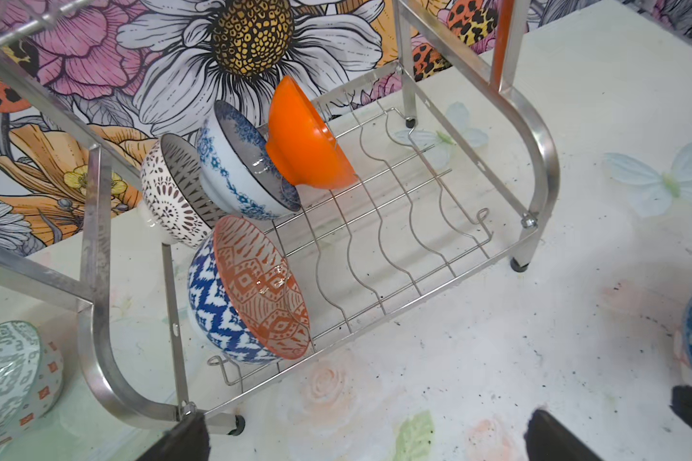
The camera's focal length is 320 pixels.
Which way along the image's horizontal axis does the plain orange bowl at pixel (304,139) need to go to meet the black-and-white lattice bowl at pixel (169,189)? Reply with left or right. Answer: left
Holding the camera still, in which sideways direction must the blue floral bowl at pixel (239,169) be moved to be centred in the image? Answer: right
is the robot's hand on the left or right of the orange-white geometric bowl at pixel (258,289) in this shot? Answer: right
